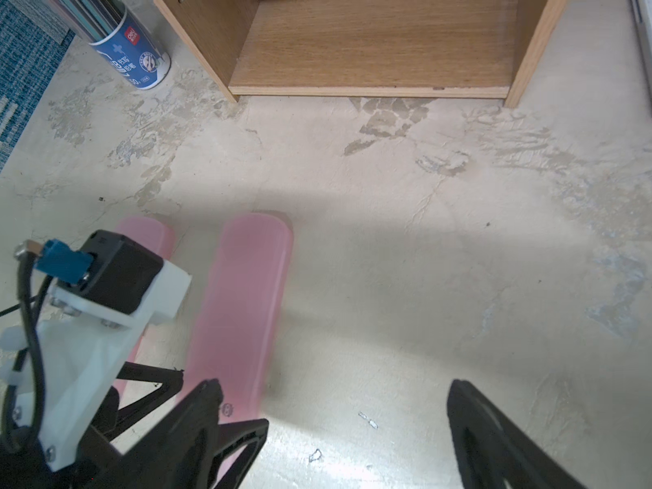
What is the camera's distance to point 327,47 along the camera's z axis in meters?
0.31

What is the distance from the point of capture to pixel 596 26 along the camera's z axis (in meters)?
0.25

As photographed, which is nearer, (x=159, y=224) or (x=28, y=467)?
(x=28, y=467)

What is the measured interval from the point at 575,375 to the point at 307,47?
0.38 metres

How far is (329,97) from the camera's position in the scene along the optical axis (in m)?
0.32

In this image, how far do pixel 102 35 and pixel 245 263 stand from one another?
33.0 cm

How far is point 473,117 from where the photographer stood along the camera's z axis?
10.38 inches

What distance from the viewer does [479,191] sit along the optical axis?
243 mm

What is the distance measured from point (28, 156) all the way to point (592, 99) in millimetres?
747

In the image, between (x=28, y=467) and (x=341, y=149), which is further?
(x=341, y=149)

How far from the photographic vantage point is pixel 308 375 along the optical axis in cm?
23.8

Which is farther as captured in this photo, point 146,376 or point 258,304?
point 258,304

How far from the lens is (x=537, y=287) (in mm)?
210

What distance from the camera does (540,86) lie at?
25.3 cm

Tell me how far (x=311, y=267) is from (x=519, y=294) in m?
0.18

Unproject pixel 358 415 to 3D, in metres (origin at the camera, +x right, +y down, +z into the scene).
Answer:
(0.026, 0.127, 0.219)

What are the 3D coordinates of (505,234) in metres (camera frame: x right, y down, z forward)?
(0.152, -0.008, 0.227)

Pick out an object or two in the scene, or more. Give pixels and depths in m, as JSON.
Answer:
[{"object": "bottom tier", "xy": [370, 56], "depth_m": 0.291}]
